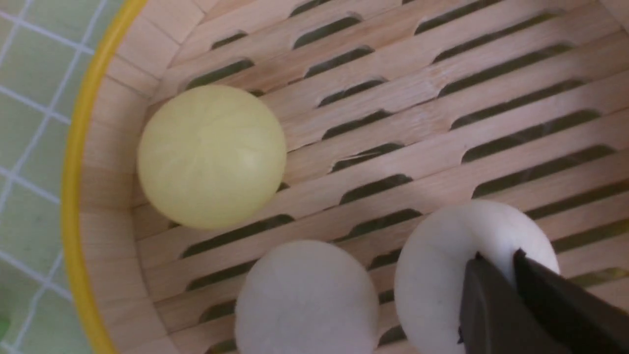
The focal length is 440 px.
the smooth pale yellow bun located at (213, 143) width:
6.0 centimeters
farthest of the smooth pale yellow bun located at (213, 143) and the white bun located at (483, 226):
The smooth pale yellow bun
